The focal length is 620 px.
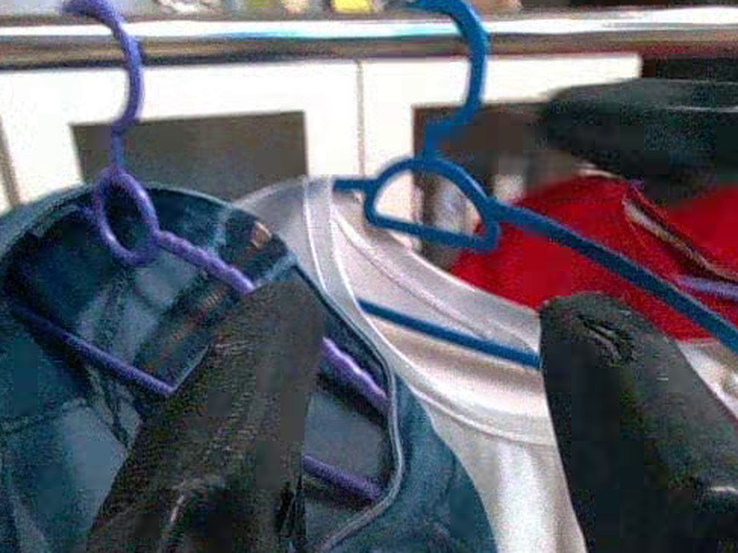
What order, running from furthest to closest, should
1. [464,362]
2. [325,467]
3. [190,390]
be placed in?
1. [464,362]
2. [325,467]
3. [190,390]

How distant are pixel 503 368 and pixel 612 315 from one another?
0.199 meters

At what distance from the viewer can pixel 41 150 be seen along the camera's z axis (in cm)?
65.4

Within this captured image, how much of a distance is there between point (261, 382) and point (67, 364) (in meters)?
0.211

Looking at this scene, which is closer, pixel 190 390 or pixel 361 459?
pixel 190 390

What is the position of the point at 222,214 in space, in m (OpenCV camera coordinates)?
(-0.062, -0.026, 0.258)

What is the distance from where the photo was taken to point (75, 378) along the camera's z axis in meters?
0.249

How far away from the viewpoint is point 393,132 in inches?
29.23

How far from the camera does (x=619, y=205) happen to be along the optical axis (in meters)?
0.363

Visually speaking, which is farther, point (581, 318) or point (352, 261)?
point (352, 261)

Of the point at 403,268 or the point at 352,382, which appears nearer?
the point at 352,382

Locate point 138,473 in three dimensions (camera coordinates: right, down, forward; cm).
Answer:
(-2.4, 2.1, 6.4)

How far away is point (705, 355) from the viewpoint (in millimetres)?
259

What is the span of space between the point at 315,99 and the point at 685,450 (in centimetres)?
69.3

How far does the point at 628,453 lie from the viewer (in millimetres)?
67

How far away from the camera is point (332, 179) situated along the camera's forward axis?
12.15 inches

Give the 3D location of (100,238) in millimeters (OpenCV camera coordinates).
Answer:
(-111, -16, 252)

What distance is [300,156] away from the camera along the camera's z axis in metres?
0.742

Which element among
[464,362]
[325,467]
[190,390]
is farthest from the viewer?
[464,362]

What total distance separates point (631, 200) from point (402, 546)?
10.49 inches

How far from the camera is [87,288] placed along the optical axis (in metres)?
0.253
